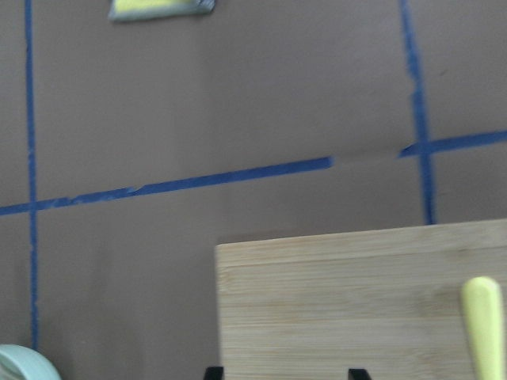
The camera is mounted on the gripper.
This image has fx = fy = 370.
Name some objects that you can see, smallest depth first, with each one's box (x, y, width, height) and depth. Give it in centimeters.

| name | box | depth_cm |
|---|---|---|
| yellow-green handled utensil | [462, 276, 43, 104] | 25.8 |
| wooden cutting board | [216, 219, 291, 161] | 28.6 |

